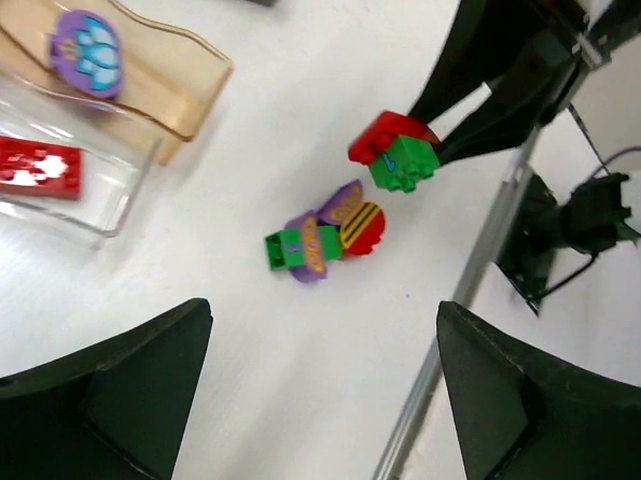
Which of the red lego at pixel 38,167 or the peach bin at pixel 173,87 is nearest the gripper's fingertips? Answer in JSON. {"value": "red lego"}
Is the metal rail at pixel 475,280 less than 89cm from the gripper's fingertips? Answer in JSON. {"value": true}
